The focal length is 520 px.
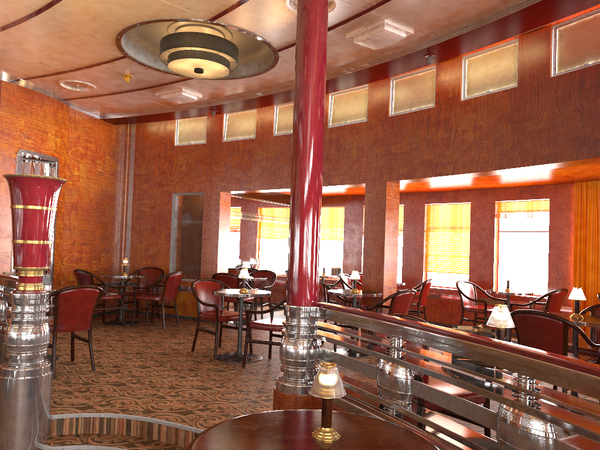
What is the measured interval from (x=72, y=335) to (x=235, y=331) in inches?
103

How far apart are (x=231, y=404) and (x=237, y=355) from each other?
1.60m

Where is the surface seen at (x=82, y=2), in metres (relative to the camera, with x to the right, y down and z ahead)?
(-1.82, -1.93, 4.36)

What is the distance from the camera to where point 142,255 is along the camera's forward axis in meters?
8.83

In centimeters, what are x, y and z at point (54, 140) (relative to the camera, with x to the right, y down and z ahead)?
(-341, -127, 720)

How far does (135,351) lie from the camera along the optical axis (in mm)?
5785

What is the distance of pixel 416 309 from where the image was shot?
902 cm

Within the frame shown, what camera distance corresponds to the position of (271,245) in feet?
31.8

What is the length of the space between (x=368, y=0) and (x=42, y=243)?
3.05 metres

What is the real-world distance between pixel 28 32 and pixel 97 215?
3729 mm

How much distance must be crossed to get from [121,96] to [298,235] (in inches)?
194

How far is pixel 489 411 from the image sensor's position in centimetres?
208

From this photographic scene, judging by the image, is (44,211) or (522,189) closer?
(44,211)

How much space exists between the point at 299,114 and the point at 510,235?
578cm

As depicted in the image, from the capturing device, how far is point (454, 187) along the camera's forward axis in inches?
323

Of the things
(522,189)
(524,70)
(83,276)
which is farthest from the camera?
(522,189)

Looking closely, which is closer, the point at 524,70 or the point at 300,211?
the point at 300,211

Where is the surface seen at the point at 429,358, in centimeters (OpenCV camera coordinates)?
(59, 57, 237)

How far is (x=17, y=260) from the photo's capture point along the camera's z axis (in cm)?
341

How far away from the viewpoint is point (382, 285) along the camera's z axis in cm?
625

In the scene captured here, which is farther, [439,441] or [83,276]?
[83,276]

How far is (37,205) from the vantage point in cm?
341

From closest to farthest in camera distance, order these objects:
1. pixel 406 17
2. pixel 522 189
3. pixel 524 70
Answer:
1. pixel 406 17
2. pixel 524 70
3. pixel 522 189
